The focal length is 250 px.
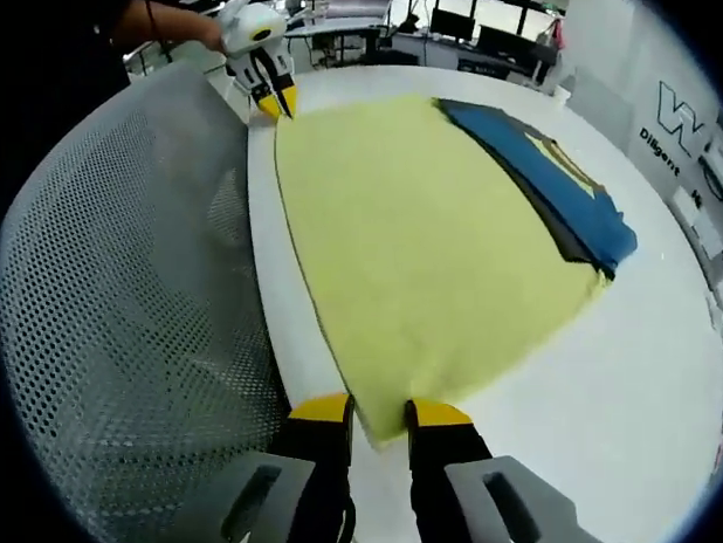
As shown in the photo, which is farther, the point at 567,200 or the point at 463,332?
the point at 567,200

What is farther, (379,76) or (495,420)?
(379,76)

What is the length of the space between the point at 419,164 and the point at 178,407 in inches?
10.25

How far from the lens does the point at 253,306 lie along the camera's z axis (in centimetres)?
15.8

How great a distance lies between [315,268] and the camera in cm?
16.2

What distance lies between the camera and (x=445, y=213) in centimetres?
18.8

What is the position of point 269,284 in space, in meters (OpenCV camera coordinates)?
(-0.061, 0.008, 0.157)

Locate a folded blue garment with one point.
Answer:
[560,185]

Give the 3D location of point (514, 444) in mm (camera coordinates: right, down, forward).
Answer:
(89, 101, 99)

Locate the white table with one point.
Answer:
[642, 401]

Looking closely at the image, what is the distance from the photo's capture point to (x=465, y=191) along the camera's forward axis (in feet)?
0.670

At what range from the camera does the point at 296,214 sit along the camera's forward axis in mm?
188

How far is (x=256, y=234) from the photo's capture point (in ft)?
0.591

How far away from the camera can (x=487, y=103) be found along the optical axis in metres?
0.367

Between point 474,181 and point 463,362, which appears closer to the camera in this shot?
point 463,362

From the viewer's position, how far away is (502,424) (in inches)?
4.19

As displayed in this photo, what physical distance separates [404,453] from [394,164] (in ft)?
0.761

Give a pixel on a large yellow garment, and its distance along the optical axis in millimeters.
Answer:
(432, 238), 175 millimeters

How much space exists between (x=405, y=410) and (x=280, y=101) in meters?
0.366
